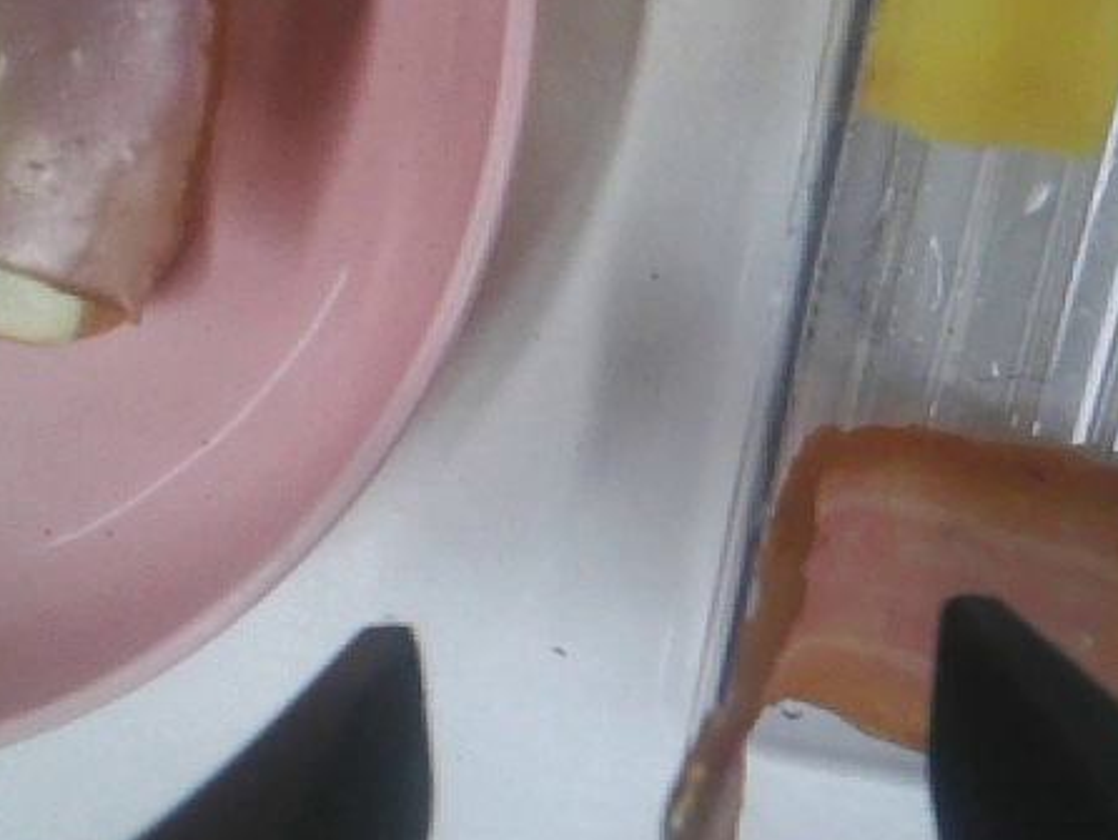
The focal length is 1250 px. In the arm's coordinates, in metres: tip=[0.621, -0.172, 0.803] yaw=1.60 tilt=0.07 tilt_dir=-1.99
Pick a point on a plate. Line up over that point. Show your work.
Plate: at (76, 510)
Going straight down, the gripper lands at: (678, 456)
Error right in the picture ≈ -0.083 m
Error up in the picture ≈ -0.007 m
Picture right, in the arm's axes = (cos(yaw), sin(yaw)) = (cos(1.60), sin(1.60)) = (-0.029, 1.000)
Picture up, in the arm's axes = (-sin(yaw), cos(yaw)) = (-1.000, -0.029)
Move = error right × picture right + error up × picture up = -0.083 × (-0.029, 1.000) + (-0.007) × (-1.000, -0.029) = (0.009, -0.083) m
Goal = tip + move = (0.621, -0.172) + (0.009, -0.083) = (0.630, -0.255) m
Length of the move = √(0.009² + (-0.083)²) = 0.083 m
Lined up already (within 0.02 m)? 0.083 ≥ 0.02, so no
